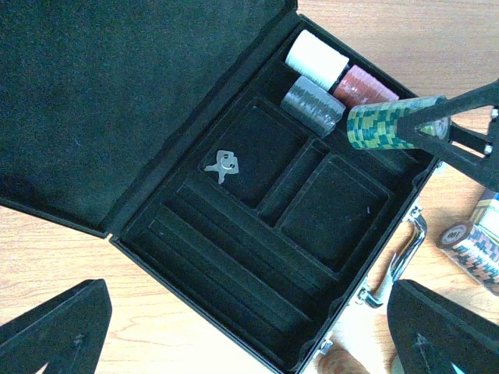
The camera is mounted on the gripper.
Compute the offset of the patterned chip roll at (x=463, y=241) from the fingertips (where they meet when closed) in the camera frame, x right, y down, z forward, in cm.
(20.3, 1.6, 18.9)

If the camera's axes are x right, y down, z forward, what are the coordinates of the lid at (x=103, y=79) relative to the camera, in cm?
(-9.1, -6.9, 19.3)

